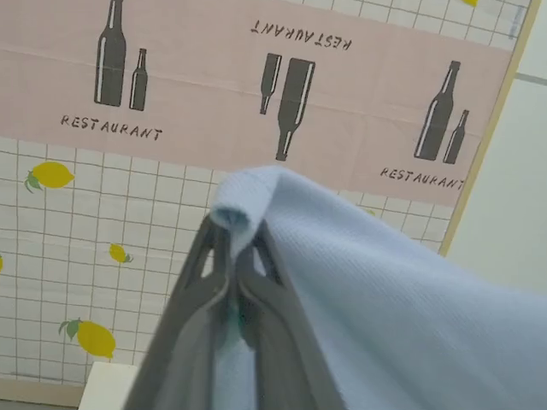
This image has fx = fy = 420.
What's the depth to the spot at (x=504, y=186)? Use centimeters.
approx. 103.5 centimeters
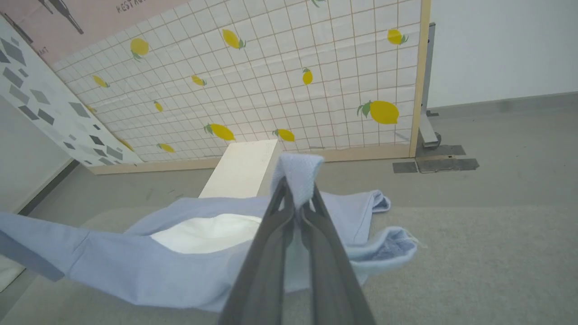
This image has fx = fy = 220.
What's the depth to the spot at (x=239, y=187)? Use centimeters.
approx. 67.4 centimeters
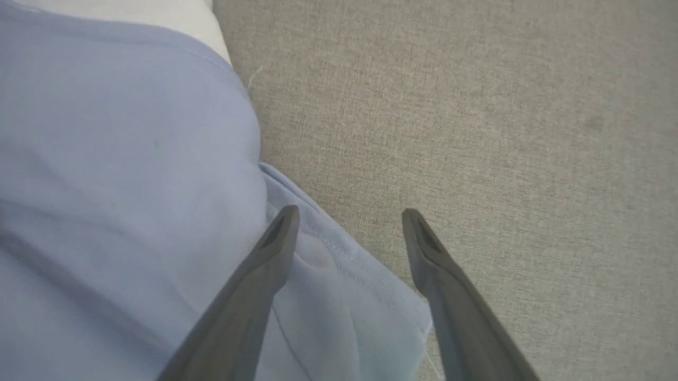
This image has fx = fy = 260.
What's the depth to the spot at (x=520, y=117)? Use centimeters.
approx. 14.7 centimeters
